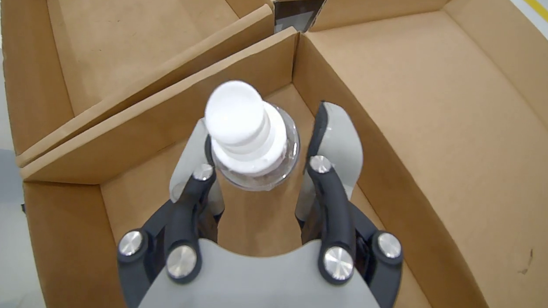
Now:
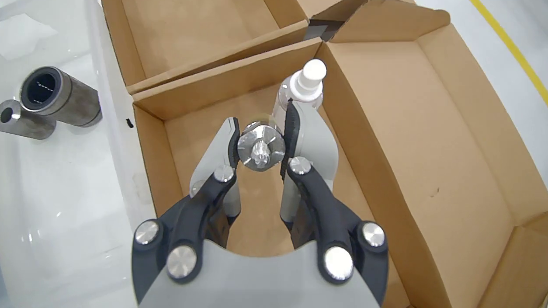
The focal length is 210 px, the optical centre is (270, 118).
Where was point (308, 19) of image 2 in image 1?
[271, 2]
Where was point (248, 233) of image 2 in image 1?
out of view
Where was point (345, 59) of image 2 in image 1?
[337, 53]
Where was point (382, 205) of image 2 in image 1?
[438, 287]
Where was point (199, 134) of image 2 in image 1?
[147, 198]
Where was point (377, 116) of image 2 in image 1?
[413, 146]
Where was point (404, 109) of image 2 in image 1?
[452, 119]
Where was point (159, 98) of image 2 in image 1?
[63, 165]
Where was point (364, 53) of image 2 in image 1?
[370, 40]
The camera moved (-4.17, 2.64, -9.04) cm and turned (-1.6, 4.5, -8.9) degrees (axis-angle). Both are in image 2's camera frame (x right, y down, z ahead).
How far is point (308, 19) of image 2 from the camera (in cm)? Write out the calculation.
Match in image 1: (271, 2)
Lens distortion: small
With the camera's turn undone = (271, 2) rotated by (1.6, -4.5, 8.9) degrees = (273, -5)
Shift in x = 273 - 308 = -35 px
Pixels from centre = 273 - 270 = 3 px
Depth = (focal length × move right - pixels from centre × move ahead) / shift = (210 × (-4.17) - 3 × (-9.04)) / (-35) = (-875.7 - (-27.12)) / (-35) = -848.58 / (-35) = 24.2 cm
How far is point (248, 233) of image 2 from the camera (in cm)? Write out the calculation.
Match in image 1: out of view, so can't triangulate
Depth ≈ 23.6 cm
